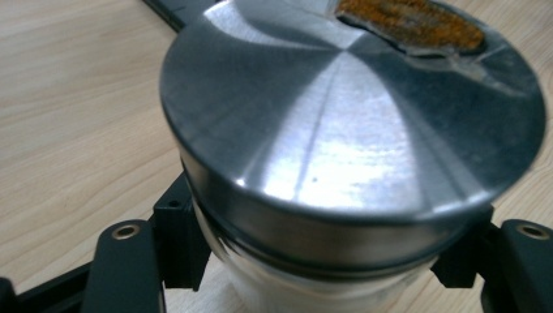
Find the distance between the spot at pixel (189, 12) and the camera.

0.244m or so.

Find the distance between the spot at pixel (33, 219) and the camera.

0.138m or so.

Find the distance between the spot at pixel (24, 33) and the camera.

0.236m or so.

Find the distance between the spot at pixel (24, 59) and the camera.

0.214m or so.

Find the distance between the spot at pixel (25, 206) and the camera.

0.142m or so.

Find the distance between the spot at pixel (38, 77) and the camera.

0.201m or so.

